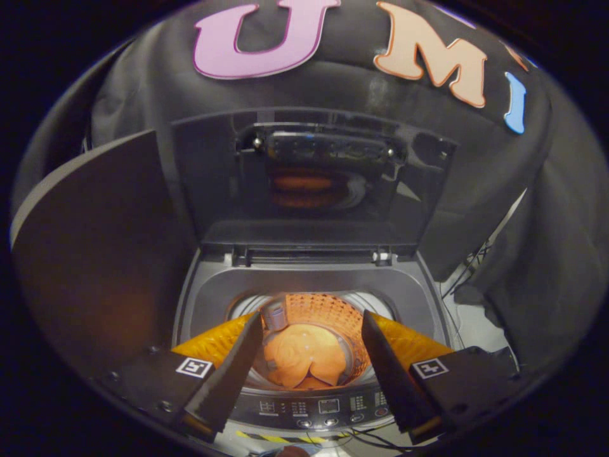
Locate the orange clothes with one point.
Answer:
[305,358]

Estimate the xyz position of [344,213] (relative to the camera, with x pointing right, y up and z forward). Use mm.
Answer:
(53, 23, 271)

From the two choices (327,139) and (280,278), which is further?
(280,278)

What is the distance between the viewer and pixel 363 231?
294mm

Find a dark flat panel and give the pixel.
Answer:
(99, 241)

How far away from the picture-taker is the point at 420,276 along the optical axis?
30.2 cm

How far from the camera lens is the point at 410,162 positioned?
0.702ft

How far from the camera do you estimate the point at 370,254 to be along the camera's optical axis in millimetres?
330

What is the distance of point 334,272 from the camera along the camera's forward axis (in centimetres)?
32.4

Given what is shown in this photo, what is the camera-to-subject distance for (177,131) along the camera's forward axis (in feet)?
0.582

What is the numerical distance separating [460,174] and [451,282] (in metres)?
0.870

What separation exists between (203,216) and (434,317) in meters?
0.377

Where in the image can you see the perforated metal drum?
(321, 310)

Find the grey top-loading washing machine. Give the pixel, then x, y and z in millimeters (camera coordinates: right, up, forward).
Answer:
(214, 298), at (-143, -123, 287)

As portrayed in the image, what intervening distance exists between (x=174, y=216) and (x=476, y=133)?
666 mm

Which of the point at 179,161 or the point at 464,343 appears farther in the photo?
the point at 464,343

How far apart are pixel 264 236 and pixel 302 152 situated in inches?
5.86

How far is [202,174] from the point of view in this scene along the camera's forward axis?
0.221 m

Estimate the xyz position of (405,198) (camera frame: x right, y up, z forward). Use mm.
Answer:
(133, 47, 252)

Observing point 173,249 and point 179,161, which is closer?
point 179,161

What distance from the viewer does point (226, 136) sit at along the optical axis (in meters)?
0.192

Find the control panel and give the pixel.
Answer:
(321,405)
